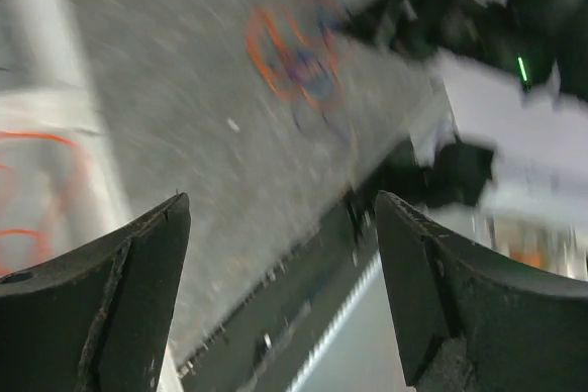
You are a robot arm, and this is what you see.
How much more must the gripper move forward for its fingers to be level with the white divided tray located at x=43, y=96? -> 73 millimeters
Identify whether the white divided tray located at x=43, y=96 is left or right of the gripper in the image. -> left
